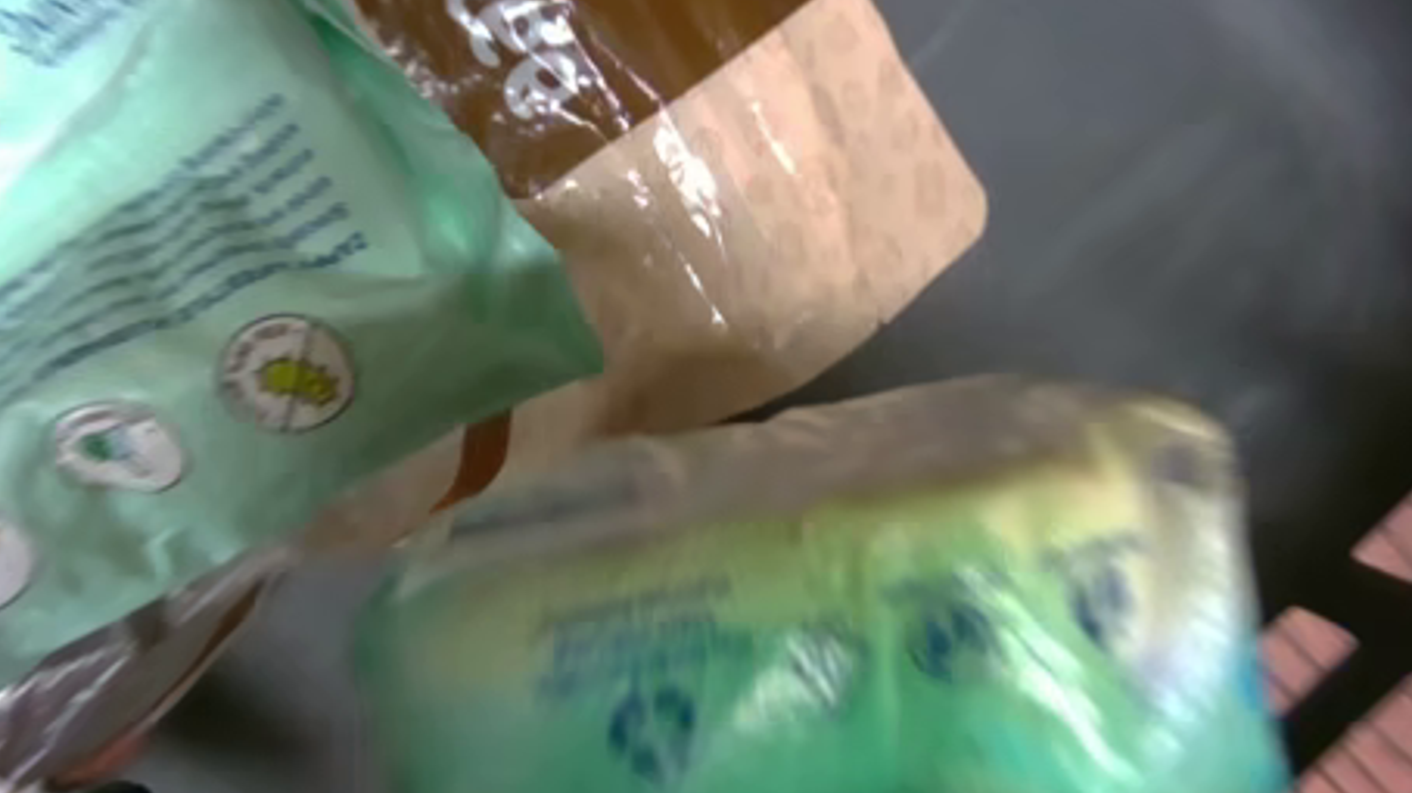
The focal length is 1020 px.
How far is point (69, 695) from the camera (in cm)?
12.9
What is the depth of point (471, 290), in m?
0.105
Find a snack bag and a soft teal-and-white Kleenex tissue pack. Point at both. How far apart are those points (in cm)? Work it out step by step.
Snack bag: pixel (828, 751), depth ≈ 5.3 cm
Soft teal-and-white Kleenex tissue pack: pixel (104, 268), depth ≈ 10.1 cm
Difference in the image plane ≈ 7.4 cm
Depth difference = 10.1 − 5.3 = 4.8 cm
Total distance = √(difference in the image plane² + depth difference²) = √(7.4² + 4.8²) = 8.8 cm
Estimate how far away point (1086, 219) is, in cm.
15.9
